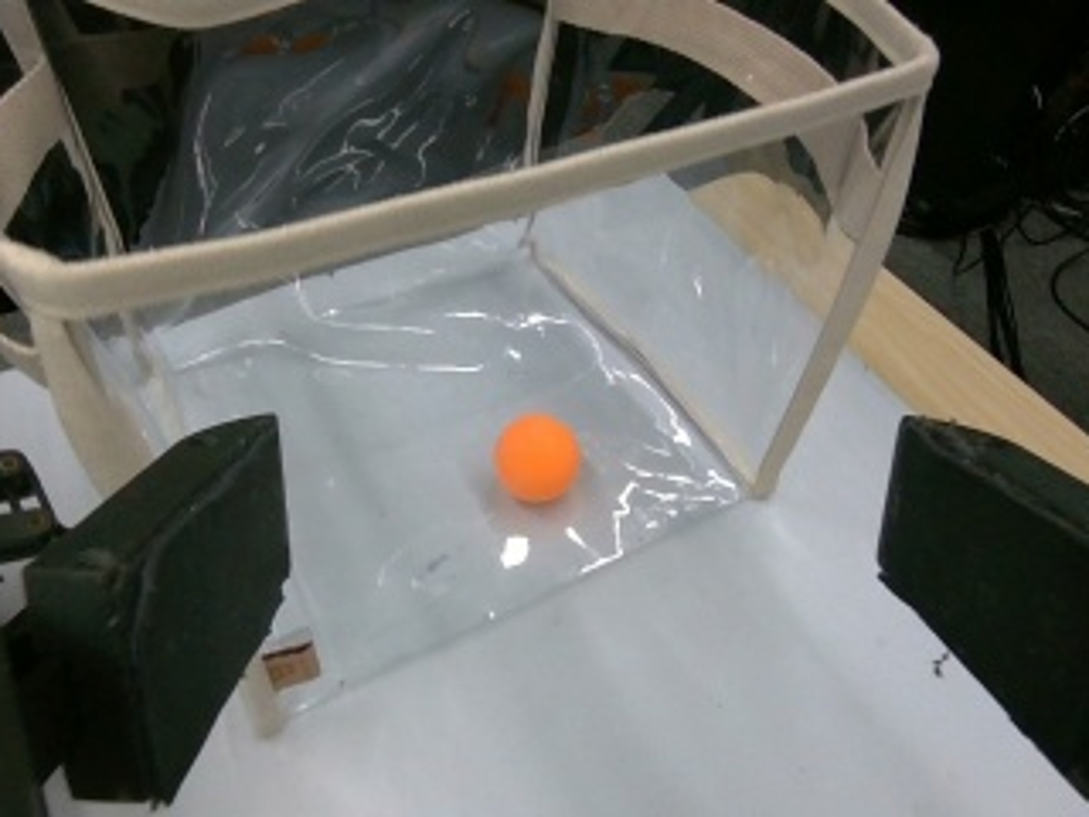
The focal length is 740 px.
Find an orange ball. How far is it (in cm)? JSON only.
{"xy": [535, 451], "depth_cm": 33.2}
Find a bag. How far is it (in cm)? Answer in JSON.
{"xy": [607, 277], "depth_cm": 43.2}
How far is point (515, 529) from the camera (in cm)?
34.4
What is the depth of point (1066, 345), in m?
1.329
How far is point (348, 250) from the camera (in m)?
0.147
